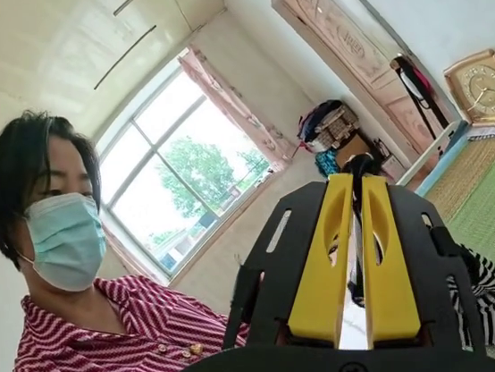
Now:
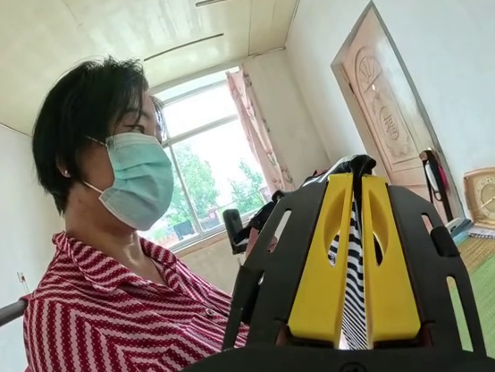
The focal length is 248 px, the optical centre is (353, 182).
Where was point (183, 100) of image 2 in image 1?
[152, 102]
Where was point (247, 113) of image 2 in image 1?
[213, 88]
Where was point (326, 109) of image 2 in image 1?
[288, 51]
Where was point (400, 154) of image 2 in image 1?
[373, 70]
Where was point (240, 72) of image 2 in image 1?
[191, 52]
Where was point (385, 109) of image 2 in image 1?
[340, 28]
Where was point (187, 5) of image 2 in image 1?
[107, 20]
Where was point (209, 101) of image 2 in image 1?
[177, 91]
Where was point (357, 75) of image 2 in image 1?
[301, 4]
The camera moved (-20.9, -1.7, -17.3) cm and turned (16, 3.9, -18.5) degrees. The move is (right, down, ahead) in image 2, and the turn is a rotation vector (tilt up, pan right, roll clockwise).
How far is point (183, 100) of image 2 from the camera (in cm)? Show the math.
Same point in image 1: (152, 102)
Lens distortion: too large to triangulate
Depth ≈ 322.4 cm
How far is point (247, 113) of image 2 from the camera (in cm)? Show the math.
Same point in image 1: (213, 88)
Lens distortion: too large to triangulate
Depth ≈ 328.7 cm
